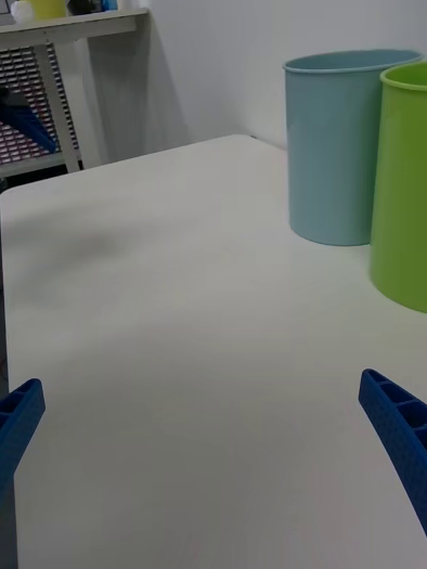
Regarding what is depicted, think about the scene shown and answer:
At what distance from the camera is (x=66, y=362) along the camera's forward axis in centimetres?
43.3

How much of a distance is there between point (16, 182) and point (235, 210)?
9.915ft

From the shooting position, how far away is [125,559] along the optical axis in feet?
0.91

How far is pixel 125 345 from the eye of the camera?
447 mm

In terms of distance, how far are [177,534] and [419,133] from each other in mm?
365

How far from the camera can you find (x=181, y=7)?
116.2 cm

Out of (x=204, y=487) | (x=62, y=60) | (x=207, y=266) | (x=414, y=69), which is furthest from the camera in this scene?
(x=62, y=60)

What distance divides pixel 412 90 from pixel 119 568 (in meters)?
0.41

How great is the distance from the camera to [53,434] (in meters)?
0.36

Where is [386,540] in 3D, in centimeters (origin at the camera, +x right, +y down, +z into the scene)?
(10.8, 15.9, 27.3)

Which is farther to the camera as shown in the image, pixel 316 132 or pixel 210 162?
pixel 210 162

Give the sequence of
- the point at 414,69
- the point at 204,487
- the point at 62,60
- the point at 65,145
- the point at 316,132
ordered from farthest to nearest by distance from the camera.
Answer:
the point at 65,145 → the point at 62,60 → the point at 316,132 → the point at 414,69 → the point at 204,487

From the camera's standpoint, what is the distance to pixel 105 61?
2.00 metres

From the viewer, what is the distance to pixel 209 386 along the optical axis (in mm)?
392

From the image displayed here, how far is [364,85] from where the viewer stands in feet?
1.47

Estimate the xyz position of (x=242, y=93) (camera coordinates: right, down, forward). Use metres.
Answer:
(0.071, -0.473, 1.035)

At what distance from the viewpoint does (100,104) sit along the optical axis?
2379 mm

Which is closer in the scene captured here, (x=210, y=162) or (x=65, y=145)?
(x=210, y=162)

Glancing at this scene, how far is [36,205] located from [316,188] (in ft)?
1.78

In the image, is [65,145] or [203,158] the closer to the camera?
[203,158]

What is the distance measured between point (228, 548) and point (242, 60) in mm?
999

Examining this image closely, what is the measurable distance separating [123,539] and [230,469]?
0.09 m

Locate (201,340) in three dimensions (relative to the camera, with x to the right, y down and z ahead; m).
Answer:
(-0.013, 0.058, 0.443)
